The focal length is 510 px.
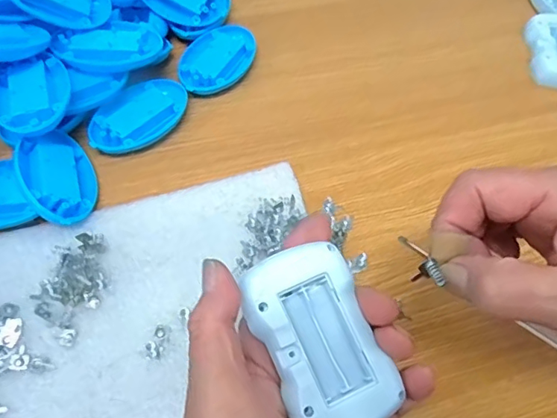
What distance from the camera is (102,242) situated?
1.101ft

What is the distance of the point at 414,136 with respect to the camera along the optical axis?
415 millimetres

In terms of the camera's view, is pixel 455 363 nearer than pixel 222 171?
Yes

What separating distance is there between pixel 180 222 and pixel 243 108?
5.03 inches

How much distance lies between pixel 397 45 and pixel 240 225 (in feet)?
0.855

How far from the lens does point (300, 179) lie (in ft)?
1.261

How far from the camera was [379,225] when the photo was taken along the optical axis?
363 millimetres

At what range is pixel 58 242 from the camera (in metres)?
0.335

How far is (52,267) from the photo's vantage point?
0.326 m

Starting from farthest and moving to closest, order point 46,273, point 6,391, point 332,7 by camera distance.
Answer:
point 332,7 → point 46,273 → point 6,391

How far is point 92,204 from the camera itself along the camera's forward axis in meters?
0.358

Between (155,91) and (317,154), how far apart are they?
14.0 cm

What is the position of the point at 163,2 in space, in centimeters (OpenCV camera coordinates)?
(-9.9, -17.8, 44.5)

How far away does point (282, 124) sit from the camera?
0.422m

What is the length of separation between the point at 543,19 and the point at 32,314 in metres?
0.495

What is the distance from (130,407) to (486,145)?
32.1 centimetres

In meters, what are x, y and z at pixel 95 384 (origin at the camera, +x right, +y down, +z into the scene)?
(-0.104, 0.099, 0.292)

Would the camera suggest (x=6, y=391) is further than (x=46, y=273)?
No

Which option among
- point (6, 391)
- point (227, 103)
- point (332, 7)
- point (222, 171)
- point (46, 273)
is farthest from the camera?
point (332, 7)

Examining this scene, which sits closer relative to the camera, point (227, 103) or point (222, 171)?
point (222, 171)

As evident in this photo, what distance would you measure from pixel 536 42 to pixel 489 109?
9.3 cm

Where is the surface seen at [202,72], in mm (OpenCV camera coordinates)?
(-63, -113, 426)

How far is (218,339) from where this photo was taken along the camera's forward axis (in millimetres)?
206
